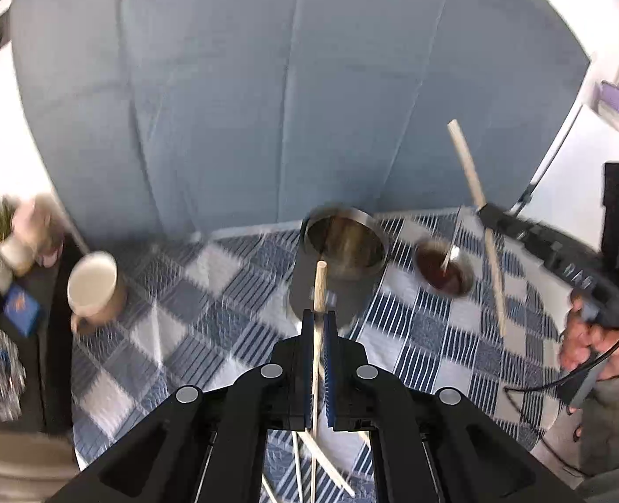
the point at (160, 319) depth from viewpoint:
14.1 inches
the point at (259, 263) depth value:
18.0 inches
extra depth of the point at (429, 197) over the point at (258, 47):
12.4 inches
